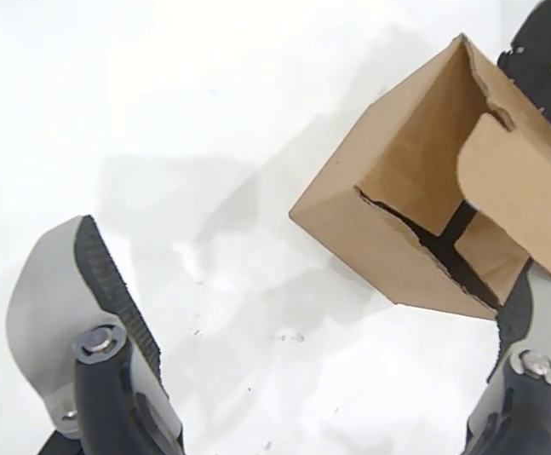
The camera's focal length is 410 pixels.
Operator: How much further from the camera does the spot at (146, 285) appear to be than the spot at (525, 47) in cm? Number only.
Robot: 3.6
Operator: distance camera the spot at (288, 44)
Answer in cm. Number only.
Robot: 21.8
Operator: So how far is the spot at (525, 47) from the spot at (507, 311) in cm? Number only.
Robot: 12.1
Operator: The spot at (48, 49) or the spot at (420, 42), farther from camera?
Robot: spot at (420, 42)
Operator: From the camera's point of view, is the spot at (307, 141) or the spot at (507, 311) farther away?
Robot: spot at (307, 141)
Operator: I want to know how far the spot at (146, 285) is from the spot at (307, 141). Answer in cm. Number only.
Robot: 10.8
